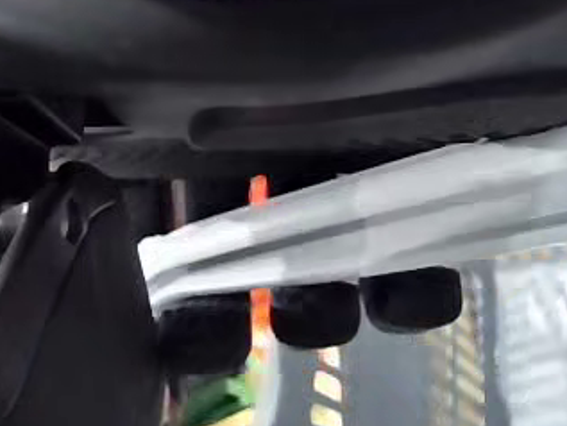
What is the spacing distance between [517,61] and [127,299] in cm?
6.1

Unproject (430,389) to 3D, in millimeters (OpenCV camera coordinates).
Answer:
(78, 96, 303)

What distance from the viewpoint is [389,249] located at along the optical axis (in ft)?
0.30

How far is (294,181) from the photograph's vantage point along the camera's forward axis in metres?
0.10

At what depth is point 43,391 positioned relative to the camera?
6.0cm

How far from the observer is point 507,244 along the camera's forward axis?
87 mm

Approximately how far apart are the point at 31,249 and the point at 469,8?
5.2 cm

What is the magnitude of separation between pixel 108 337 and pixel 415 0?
5.8cm

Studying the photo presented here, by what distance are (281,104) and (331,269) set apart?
0.04 metres

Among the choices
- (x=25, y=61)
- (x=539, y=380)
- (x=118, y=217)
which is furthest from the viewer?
(x=539, y=380)

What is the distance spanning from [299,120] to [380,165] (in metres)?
0.03

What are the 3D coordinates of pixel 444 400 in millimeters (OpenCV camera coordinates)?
(86, 103, 308)

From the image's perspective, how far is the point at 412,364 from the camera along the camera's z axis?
30.1cm

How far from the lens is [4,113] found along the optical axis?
57mm

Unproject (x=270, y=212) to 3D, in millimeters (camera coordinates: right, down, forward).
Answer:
(-2, 0, 95)

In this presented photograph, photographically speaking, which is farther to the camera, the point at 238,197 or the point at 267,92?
the point at 238,197

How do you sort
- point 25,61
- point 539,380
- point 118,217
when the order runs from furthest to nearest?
1. point 539,380
2. point 118,217
3. point 25,61

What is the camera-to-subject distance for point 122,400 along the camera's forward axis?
0.08 m

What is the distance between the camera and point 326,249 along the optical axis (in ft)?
0.31

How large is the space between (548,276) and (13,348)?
1.113 feet

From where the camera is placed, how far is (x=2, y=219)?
0.06 meters

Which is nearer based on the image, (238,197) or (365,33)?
(365,33)
